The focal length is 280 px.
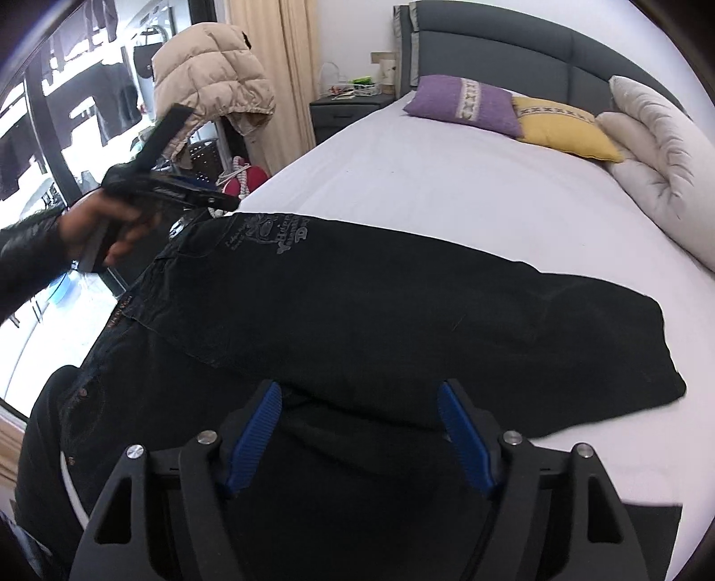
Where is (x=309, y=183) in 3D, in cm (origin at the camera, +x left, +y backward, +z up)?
(9.3, -49.9, 24.9)

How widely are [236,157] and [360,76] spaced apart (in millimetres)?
1243

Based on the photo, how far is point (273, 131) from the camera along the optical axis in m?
1.36

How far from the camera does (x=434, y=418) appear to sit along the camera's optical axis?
192 millimetres

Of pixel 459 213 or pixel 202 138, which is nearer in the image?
pixel 459 213

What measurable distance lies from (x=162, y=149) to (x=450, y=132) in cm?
82.5

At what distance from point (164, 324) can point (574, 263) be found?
57.2cm

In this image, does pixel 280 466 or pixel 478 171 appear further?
pixel 478 171

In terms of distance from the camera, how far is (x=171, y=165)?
0.94 meters

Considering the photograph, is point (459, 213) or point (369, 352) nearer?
point (369, 352)

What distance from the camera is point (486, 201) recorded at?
432 millimetres

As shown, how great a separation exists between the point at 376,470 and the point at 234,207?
0.960ft

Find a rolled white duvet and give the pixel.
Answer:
(662,157)

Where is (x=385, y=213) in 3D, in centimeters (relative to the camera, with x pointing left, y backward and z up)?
(-4.6, -41.2, 15.0)

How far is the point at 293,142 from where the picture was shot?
5.093 feet

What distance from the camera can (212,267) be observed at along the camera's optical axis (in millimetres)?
316

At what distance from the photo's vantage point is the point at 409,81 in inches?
55.08

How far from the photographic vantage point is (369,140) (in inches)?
25.73

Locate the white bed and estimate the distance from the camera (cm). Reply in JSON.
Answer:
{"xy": [469, 192], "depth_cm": 45.2}

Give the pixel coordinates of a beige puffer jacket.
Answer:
[210,85]
